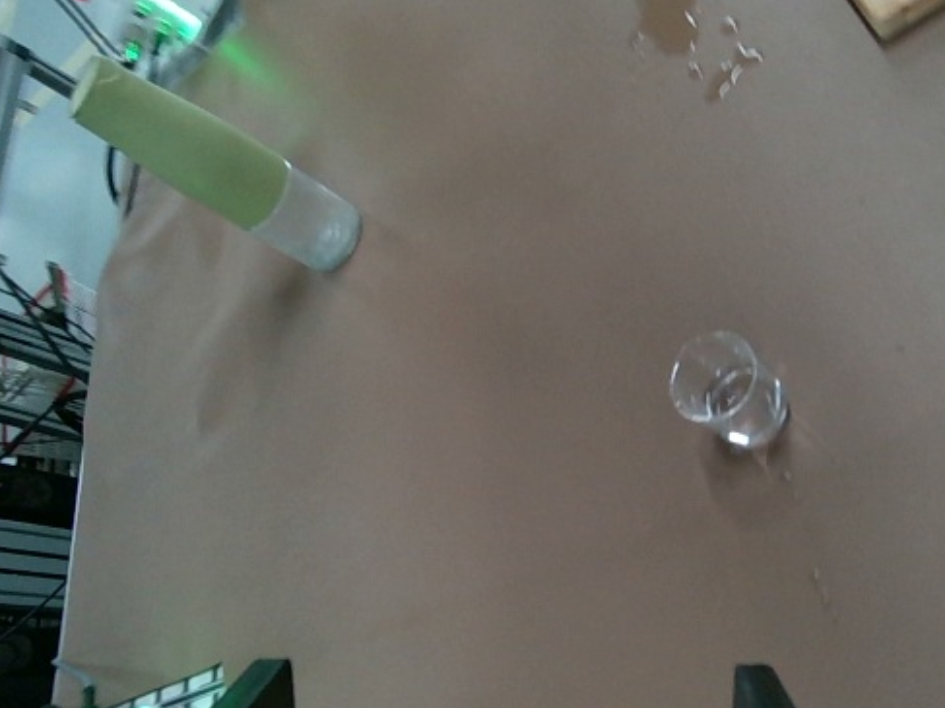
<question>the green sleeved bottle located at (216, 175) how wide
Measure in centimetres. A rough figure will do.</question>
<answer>7 cm.</answer>
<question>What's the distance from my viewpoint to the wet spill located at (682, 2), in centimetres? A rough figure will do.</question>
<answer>56 cm.</answer>
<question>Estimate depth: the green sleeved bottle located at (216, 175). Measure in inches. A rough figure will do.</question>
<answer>23 in.</answer>
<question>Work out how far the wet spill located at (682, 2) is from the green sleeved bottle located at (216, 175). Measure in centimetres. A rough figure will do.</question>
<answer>39 cm.</answer>
